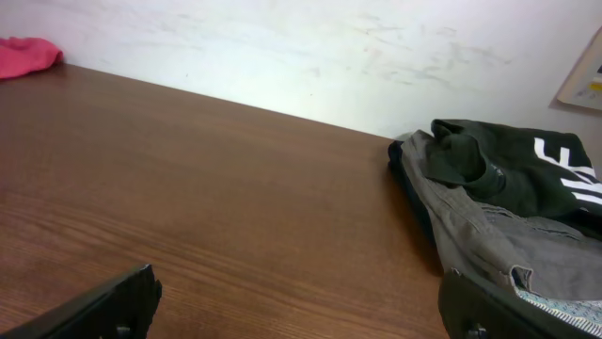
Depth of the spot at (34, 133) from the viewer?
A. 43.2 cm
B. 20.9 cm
A.
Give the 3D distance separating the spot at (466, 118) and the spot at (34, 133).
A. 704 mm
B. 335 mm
A.
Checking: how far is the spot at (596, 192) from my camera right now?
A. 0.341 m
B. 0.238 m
A.
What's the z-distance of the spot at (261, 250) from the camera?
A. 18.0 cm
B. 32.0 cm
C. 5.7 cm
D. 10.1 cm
B.
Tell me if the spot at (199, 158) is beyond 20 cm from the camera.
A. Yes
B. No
A.
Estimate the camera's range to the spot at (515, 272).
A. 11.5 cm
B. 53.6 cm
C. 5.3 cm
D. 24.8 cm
D.
